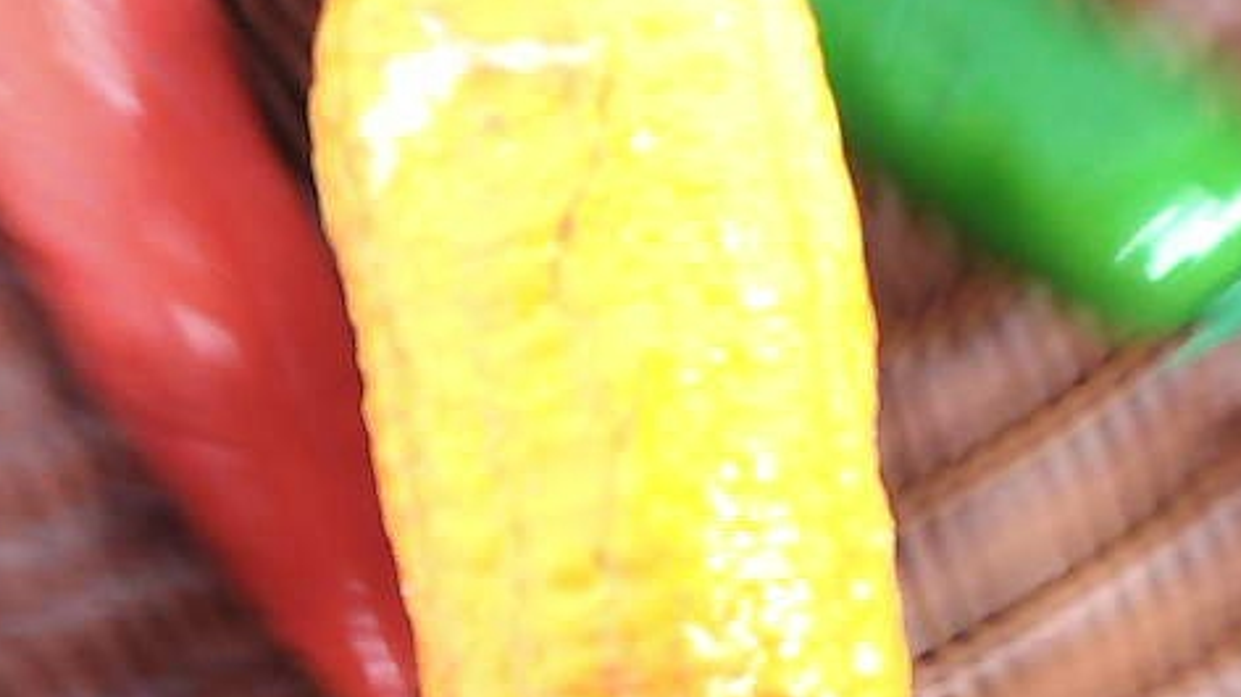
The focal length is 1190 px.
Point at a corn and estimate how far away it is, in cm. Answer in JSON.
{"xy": [582, 177], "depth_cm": 8.1}
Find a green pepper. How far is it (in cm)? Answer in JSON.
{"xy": [1108, 161], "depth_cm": 13.9}
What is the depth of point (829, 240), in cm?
8.8
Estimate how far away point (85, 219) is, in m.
0.14
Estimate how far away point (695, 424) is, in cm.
8.1
